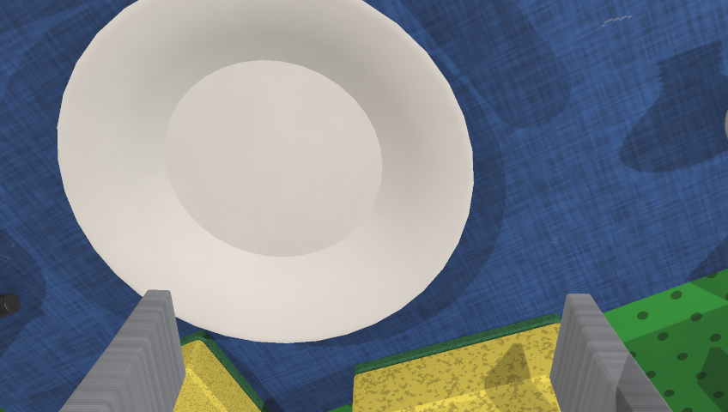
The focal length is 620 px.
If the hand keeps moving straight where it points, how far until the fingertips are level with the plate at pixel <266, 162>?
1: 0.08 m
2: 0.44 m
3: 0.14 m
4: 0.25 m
3

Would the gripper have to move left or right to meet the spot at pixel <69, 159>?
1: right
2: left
2

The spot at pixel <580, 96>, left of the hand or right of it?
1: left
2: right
2

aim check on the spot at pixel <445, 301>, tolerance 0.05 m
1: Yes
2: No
2

